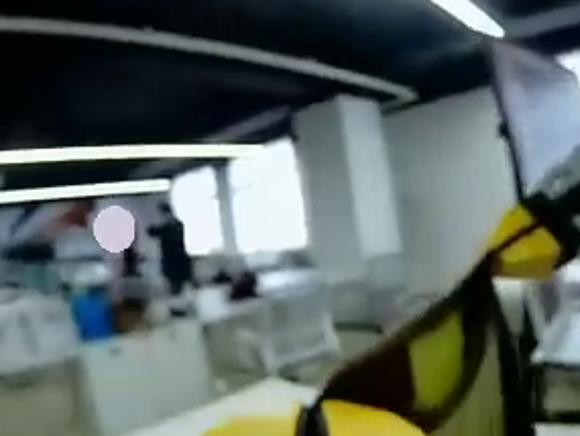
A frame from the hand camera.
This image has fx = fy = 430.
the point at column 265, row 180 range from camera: 587.0 centimetres
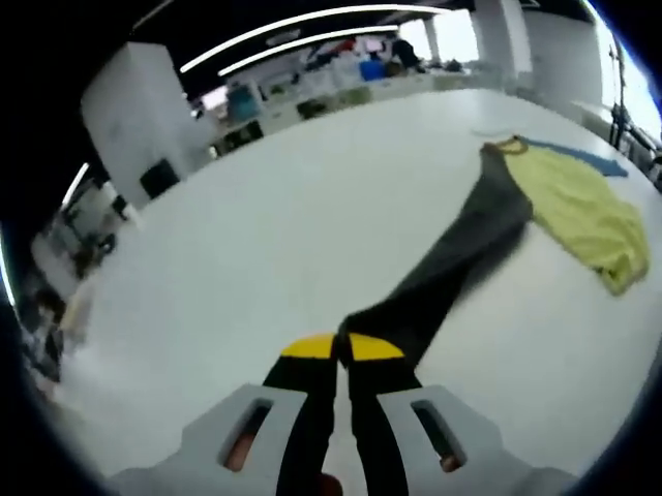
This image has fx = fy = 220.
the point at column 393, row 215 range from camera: 27.0 centimetres
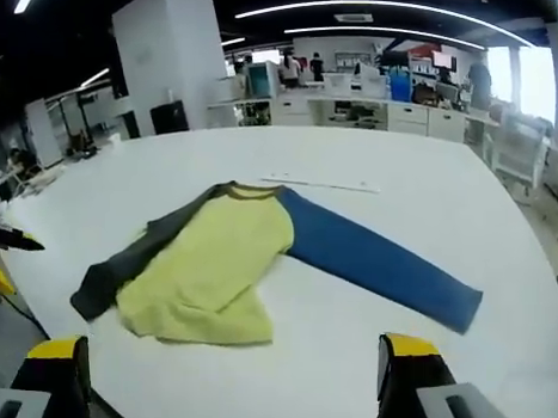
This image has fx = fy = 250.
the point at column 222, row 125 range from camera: 326.6 centimetres
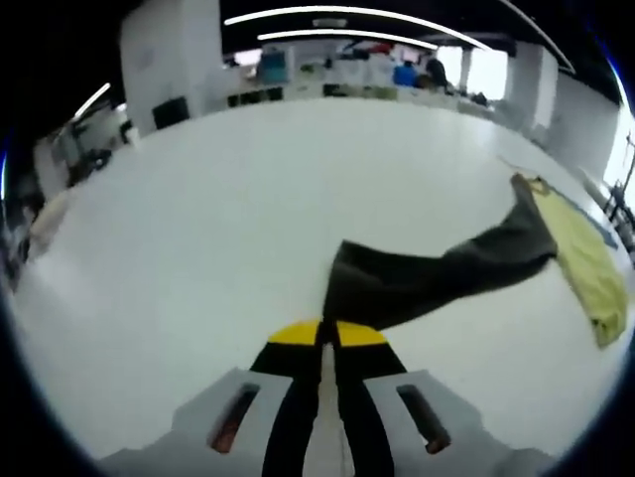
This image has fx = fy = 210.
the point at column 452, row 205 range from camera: 20.9 centimetres
